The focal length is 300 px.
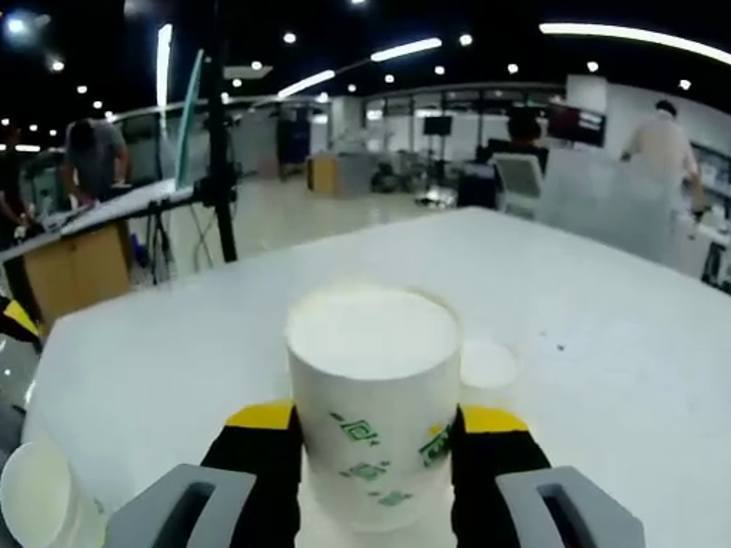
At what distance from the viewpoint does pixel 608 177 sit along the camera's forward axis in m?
0.66

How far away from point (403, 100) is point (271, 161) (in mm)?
2751

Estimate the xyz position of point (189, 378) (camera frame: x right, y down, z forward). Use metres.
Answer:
(-0.181, 0.108, 0.259)

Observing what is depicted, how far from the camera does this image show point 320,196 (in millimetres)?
5290

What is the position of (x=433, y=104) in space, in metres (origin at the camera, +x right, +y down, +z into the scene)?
(1.210, -3.054, 4.763)

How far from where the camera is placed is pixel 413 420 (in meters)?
0.07

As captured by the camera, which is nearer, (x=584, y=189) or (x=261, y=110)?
(x=584, y=189)

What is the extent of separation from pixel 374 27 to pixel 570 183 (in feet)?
13.10

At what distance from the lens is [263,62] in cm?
411.2

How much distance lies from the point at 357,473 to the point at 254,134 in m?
6.14

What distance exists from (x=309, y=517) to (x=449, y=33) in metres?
4.83

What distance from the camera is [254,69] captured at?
4.23 metres

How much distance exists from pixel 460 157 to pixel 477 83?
1.49 m

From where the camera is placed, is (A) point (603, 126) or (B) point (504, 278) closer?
(B) point (504, 278)

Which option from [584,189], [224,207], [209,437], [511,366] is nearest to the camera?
[511,366]

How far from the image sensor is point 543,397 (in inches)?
9.25

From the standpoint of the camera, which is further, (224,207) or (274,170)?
(274,170)

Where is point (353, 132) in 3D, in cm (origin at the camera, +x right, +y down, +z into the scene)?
(-22.9, -256.2, 504.7)

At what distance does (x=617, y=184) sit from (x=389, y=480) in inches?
38.44

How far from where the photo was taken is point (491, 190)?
383.6 cm

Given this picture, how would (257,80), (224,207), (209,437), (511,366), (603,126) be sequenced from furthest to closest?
(257,80)
(603,126)
(224,207)
(209,437)
(511,366)

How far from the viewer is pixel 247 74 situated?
439.5 cm

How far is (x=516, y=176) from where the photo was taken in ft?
5.92
